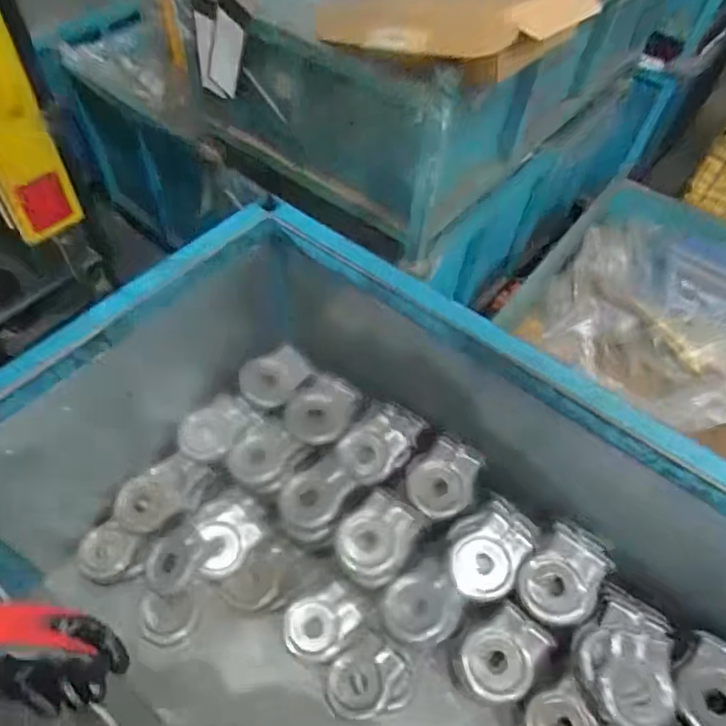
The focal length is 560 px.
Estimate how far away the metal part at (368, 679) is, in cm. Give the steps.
Edge pixels: (325, 684), (411, 684)
Real size ≈ 12.7 cm
Size in the image = 411 - 325 = 86 px
Distance = focal length * real size / size in the image = 560 * 12.7 / 86 = 82.7 cm
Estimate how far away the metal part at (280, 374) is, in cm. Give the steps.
Edge pixels: (247, 401), (298, 350)
Real size ≈ 12.5 cm
Size in the image = sqrt((298 - 247)^2 + (401 - 350)^2) = 72 px
Distance = focal length * real size / size in the image = 560 * 12.5 / 72 = 97.2 cm
